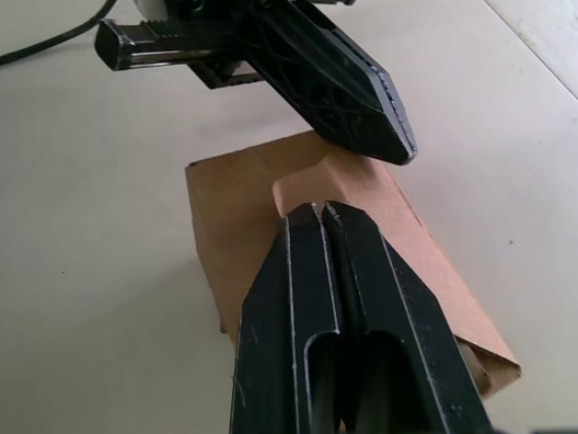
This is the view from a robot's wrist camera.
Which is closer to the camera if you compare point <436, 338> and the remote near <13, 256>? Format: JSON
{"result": null}
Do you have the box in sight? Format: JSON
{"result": true}
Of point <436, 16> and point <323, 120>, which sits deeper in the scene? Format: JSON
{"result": "point <436, 16>"}
